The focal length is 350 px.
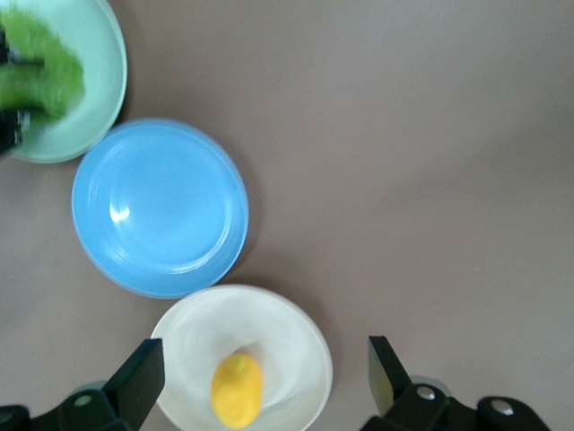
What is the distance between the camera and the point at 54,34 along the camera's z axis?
0.366m

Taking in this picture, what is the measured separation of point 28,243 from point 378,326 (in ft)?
1.472

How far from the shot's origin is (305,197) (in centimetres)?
39.9

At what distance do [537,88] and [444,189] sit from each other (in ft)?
0.449

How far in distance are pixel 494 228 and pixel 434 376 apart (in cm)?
20.1

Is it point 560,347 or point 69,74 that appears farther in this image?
point 560,347

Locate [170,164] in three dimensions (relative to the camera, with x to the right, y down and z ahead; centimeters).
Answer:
(-13.3, -5.9, 39.0)

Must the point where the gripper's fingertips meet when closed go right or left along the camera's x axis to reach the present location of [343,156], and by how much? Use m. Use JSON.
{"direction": "right", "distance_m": 0.072}

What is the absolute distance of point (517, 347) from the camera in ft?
1.391

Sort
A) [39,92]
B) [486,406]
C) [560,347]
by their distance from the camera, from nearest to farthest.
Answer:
[486,406] → [39,92] → [560,347]

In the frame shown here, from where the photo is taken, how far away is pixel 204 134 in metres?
0.382

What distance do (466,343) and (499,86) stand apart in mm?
301

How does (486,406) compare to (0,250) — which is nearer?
(486,406)

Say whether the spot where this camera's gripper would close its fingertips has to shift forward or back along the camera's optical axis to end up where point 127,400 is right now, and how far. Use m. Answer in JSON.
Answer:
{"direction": "back", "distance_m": 0.048}

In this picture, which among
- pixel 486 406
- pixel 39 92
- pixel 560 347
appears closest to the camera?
pixel 486 406

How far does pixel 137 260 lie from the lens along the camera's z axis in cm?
41.3

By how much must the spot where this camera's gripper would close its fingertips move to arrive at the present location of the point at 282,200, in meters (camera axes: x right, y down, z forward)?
(0.004, -0.078, 0.237)

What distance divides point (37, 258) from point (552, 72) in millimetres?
626

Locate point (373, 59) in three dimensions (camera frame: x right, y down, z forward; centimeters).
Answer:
(8.8, -16.5, 36.2)

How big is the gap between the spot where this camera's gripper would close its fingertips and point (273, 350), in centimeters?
28.9

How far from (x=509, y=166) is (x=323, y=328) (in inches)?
11.20

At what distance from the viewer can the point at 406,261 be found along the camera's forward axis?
41.0 centimetres

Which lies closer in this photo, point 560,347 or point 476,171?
point 476,171

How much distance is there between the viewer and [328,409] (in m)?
0.456

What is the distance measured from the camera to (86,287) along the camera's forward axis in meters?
0.437

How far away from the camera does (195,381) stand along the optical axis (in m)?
0.447

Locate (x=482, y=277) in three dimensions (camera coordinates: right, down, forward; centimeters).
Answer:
(23.0, 7.2, 40.9)
